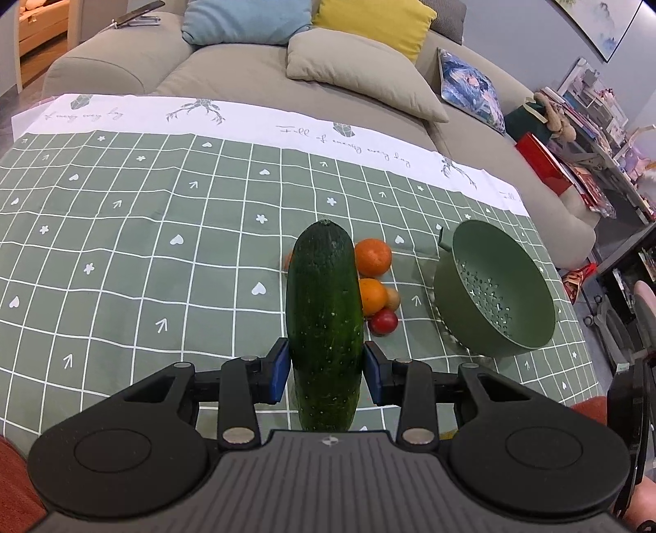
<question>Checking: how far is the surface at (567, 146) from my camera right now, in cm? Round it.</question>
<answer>130 cm</answer>
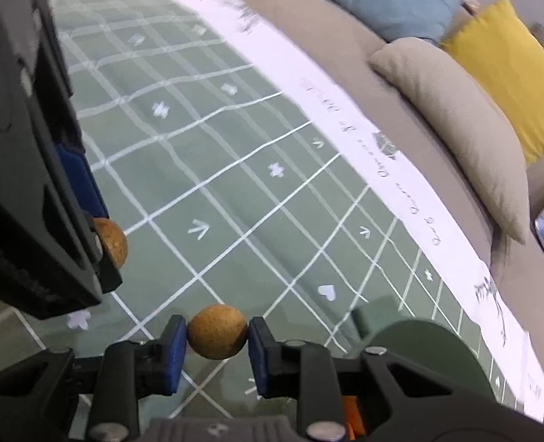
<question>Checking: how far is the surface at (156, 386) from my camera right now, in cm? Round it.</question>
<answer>9 cm</answer>
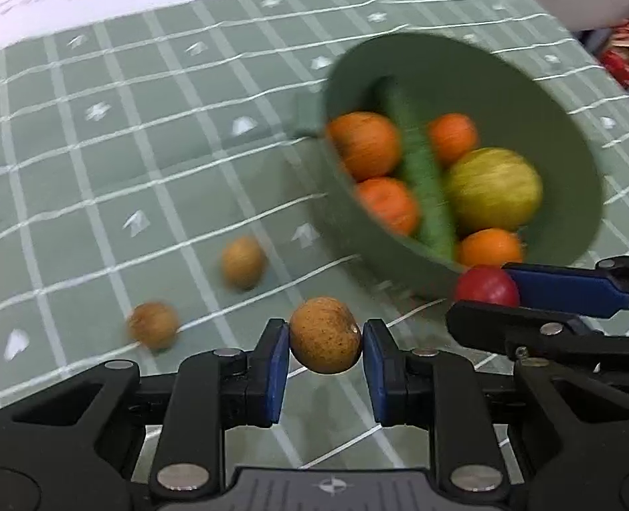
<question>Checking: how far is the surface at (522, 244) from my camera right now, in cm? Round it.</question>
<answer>34 cm</answer>
